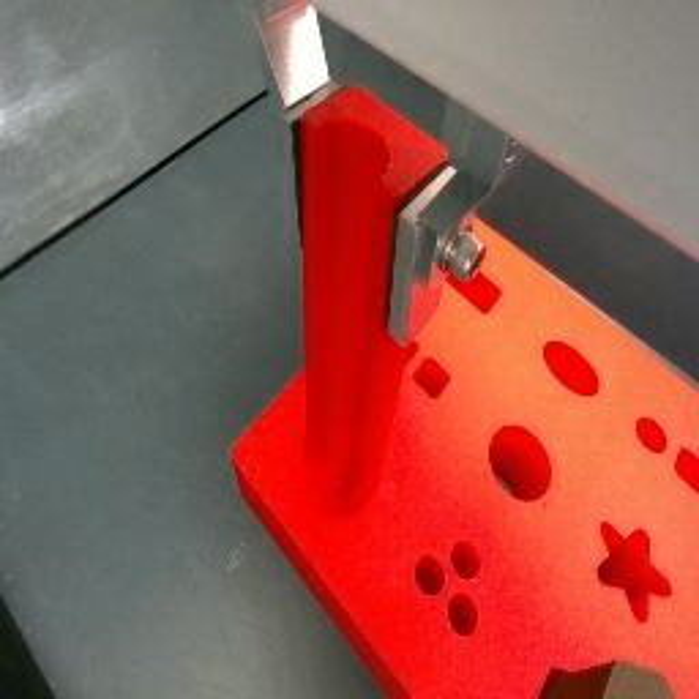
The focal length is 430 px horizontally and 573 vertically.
Estimate how far from the lens the surface at 645,271 is. No need to be exact. Tell me briefly.

13 inches, roughly.

Need depth of the surface at 531,544 from the camera. No need to be exact. Tell me briefly.

Approximately 9 inches.

Say the depth of the surface at 539,410. No need to be exact. Answer in a sentence.

It's roughly 10 inches from the lens.

distance from camera to the surface at 219,492? No need to be exact. Tell me briefly.

Close to 11 inches.

